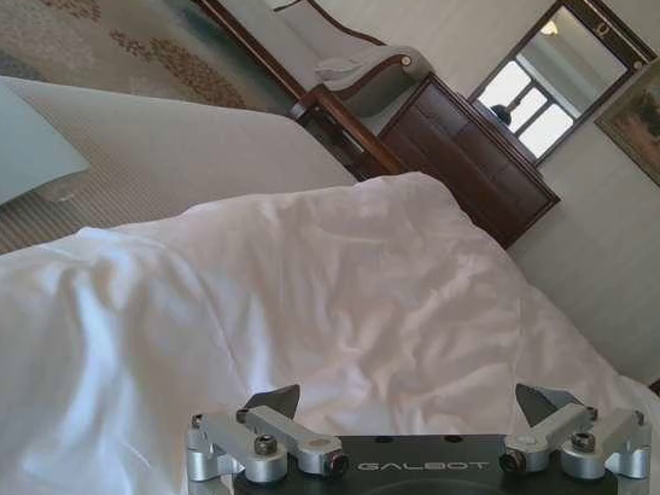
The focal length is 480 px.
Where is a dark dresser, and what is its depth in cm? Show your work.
Location: (438, 134)
Edge pixels: (404, 106), (540, 217)
Span in pixels = sqrt((540 - 404)^2 + (217 - 106)^2) = 176 px
Actual span ≈ 113.6 cm
Distance from the camera = focal length * actual span / span in pixels = 480 * 113.6 / 176 = 309.8 cm
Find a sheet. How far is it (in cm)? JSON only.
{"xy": [363, 293], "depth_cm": 66.4}
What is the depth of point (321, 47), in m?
3.417
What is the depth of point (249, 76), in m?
3.192
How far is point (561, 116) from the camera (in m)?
3.296
